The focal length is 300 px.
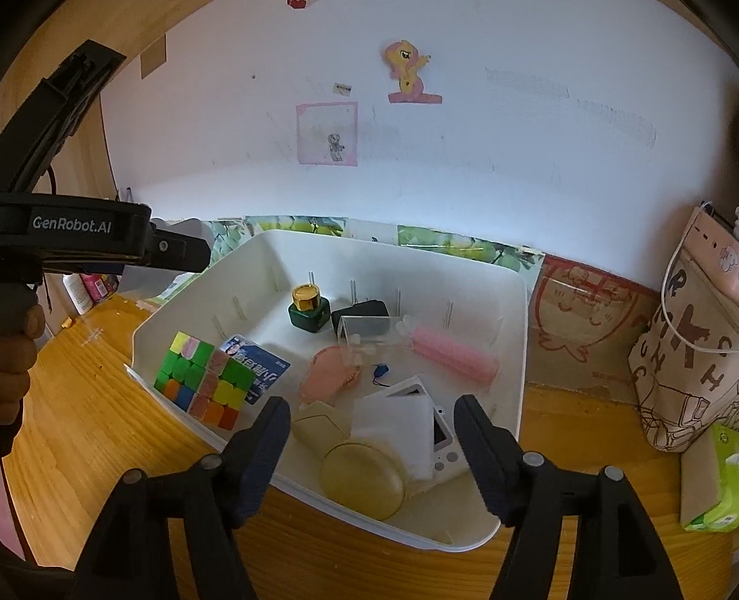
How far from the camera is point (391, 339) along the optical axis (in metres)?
0.30

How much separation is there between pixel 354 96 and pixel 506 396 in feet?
0.94

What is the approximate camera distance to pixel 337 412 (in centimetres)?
21.7

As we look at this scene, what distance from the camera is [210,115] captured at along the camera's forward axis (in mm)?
291

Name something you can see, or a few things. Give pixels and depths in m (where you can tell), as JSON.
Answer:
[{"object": "patterned bag", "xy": [696, 358]}, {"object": "green tissue pack", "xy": [720, 487]}, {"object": "white folded sheet", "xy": [393, 421], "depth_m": 0.186}, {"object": "beige round mirror", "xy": [362, 484]}, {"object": "bin", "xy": [522, 290], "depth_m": 0.230}]

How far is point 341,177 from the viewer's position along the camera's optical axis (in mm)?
293

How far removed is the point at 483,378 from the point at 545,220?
0.528 feet

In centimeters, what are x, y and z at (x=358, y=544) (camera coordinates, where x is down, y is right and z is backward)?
(16.3, -0.8, -15.0)

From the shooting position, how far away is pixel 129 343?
1.048 feet

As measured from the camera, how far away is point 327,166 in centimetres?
29.1

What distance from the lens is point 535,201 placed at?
0.771 feet

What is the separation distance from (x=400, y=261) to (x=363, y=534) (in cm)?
24.7

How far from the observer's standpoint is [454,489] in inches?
6.89

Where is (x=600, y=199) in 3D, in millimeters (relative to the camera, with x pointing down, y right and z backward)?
(-99, 213, -204)

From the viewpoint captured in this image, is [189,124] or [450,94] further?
[189,124]

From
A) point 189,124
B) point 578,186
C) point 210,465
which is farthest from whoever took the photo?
point 189,124

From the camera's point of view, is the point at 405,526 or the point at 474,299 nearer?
the point at 405,526

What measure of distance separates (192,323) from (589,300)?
0.42 m
